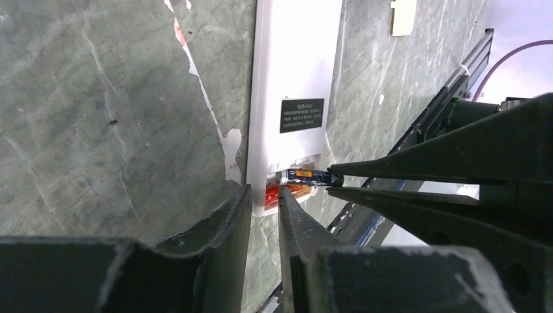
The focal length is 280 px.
Seen from the camera, the battery at <293, 176> lies at a depth of 16 cm.
